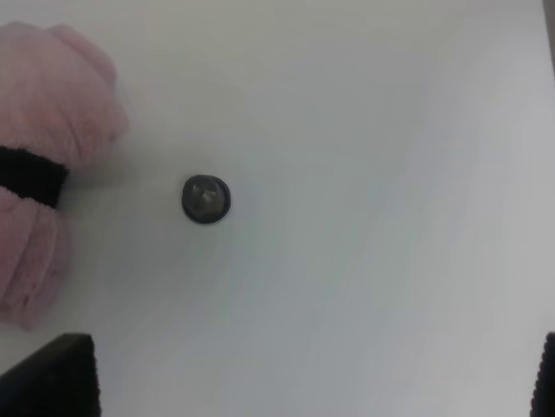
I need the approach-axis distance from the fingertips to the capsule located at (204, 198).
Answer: Looks like 27.6 cm.
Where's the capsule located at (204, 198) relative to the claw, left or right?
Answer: Should be left.
